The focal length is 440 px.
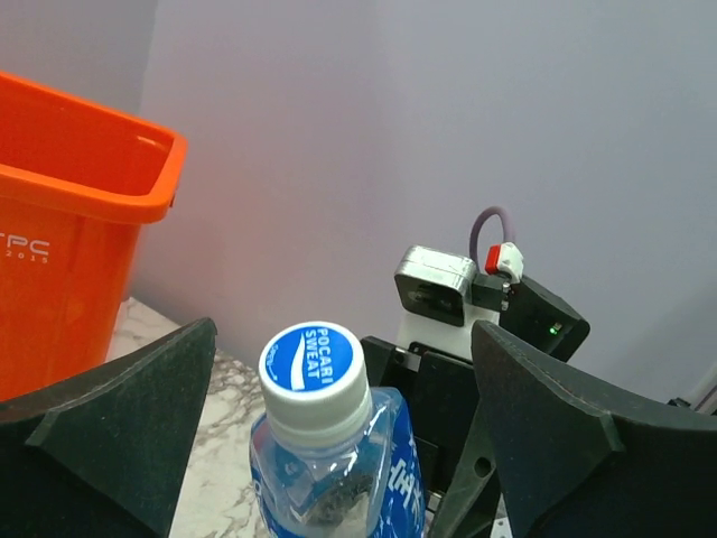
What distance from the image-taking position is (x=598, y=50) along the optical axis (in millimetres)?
573

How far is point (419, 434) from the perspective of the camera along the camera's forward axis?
248mm

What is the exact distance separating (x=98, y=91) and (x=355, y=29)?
427 millimetres

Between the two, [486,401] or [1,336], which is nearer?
[486,401]

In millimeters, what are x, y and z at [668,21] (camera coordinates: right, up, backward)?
(381, 315, -542)

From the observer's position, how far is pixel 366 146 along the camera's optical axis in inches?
27.18

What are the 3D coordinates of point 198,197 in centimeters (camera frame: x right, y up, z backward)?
(-29.9, 14.0, -80.2)

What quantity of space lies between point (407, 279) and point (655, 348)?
0.586 metres

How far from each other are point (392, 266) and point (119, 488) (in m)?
0.650

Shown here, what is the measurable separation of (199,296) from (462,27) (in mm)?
649

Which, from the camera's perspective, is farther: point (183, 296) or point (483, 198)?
point (183, 296)

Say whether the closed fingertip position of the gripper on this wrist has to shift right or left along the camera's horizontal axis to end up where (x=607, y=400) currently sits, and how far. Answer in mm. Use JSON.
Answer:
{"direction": "right", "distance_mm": 52}

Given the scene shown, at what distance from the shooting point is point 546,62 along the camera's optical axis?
594 millimetres

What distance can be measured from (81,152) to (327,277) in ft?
1.319

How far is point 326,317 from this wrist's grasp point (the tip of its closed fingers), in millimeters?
647

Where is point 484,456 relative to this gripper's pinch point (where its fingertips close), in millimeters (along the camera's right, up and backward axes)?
(68, -73, -71)

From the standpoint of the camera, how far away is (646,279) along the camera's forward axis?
2.060 ft

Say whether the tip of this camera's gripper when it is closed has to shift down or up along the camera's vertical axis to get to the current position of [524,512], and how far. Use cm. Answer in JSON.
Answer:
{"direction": "down", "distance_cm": 3.7}

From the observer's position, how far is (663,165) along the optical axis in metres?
0.583

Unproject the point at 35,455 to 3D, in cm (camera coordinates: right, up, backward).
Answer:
(-5.1, -2.8, -6.8)

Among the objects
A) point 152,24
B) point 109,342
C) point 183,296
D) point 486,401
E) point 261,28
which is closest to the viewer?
point 486,401

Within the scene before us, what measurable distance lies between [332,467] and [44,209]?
1.109 ft

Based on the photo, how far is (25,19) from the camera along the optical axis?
1.853 feet

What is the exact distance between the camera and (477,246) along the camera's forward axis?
689 millimetres

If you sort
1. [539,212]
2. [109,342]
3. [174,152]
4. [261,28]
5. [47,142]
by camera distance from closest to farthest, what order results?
[109,342] < [174,152] < [47,142] < [539,212] < [261,28]

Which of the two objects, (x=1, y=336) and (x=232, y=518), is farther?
(x=232, y=518)

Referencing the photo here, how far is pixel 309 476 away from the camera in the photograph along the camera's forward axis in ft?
0.442
